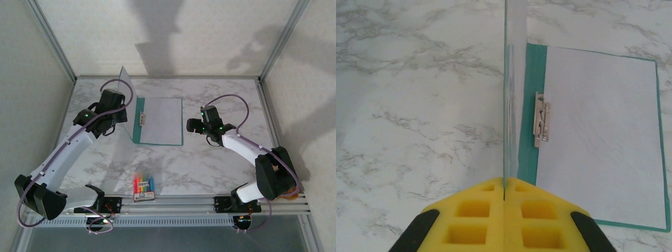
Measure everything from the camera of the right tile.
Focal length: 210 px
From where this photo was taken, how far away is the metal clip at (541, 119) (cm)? Somewhere near 35.3 centimetres.
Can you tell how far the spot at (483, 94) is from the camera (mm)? Maybe 364 millimetres.
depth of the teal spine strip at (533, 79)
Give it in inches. The depth is 14.7 inches.
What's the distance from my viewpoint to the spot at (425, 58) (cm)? Its depth is about 37.8 centimetres.
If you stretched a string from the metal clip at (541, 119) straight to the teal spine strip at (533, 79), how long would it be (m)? Best guess: 0.079 metres.
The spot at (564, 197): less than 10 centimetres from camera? no
